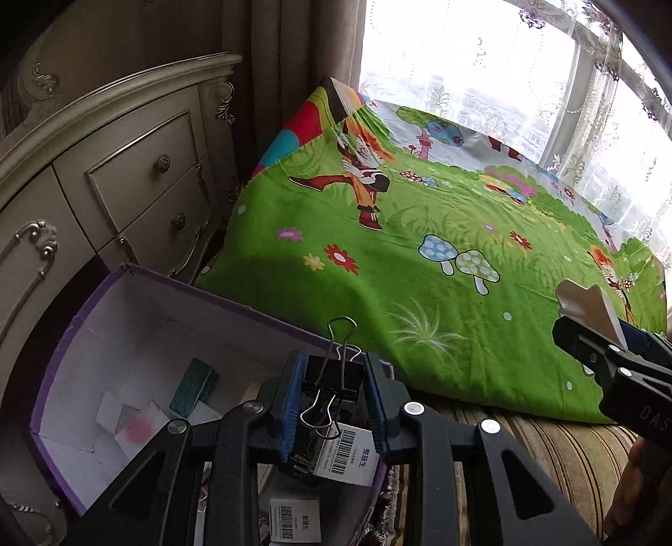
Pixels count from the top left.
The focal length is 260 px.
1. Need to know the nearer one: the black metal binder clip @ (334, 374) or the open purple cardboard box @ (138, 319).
Pretty sure it's the black metal binder clip.
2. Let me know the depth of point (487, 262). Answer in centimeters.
Depth: 26.1cm.
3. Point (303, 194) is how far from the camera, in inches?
Its depth is about 10.2in.
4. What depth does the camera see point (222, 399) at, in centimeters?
Point (222, 399) sits about 25.2cm away.
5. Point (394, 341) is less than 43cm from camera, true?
Yes
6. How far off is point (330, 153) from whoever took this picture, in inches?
Close to 12.8in.
